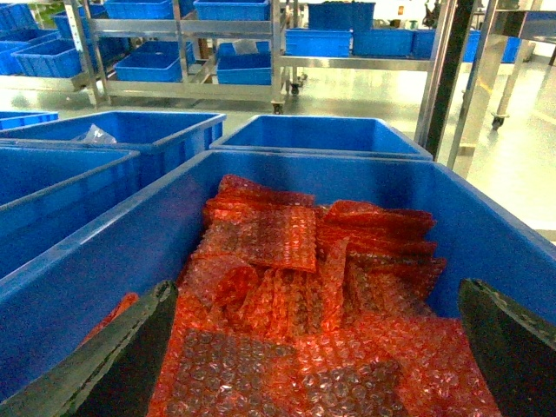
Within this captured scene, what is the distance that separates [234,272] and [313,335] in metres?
0.099

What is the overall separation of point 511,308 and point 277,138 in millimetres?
950

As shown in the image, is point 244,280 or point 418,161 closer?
point 244,280

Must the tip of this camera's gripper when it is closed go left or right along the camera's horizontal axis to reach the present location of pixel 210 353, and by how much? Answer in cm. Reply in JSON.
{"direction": "left", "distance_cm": 5.9}

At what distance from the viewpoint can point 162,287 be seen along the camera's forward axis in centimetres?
9.3

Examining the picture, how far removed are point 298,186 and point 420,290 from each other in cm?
23.4

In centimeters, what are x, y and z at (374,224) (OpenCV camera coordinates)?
(11.7, 1.2, 44.7)

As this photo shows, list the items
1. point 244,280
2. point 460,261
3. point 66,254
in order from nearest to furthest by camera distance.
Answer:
point 66,254 < point 244,280 < point 460,261

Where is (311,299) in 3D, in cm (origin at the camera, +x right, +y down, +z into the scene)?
(2.7, 8.1, 33.5)

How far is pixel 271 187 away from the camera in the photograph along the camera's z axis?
1.806 feet

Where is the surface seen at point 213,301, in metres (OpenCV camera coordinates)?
(-0.063, 0.077, 0.313)

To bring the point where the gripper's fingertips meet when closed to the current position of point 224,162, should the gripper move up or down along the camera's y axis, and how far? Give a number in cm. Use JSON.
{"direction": "up", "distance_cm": 10.5}

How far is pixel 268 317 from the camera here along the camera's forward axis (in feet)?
0.997

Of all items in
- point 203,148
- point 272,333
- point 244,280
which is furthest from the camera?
point 203,148

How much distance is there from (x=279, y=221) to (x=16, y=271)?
0.286 meters

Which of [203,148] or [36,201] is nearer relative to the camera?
[36,201]

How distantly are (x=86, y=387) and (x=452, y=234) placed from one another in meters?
0.424

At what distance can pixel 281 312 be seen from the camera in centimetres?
31.3

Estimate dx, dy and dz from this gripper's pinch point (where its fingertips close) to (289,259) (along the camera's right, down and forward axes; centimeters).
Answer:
(-0.2, 2.5, 27.9)

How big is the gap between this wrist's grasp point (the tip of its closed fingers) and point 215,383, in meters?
0.152

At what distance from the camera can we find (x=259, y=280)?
34.8 centimetres

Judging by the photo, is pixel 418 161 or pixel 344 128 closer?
pixel 418 161

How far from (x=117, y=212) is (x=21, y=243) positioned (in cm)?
12.9

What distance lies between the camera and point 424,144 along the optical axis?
0.804 m

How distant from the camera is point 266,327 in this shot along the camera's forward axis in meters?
0.291

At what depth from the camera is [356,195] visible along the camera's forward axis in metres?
0.549

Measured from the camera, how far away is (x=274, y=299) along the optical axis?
325 millimetres
